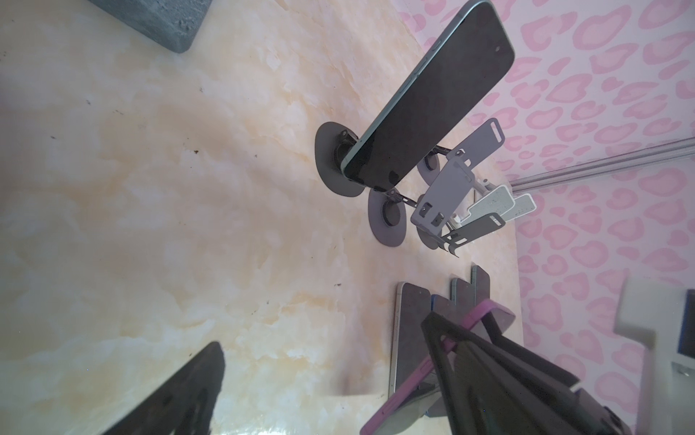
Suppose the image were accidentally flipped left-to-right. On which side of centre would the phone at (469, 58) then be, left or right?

Left

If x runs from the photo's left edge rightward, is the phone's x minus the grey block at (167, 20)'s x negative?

No

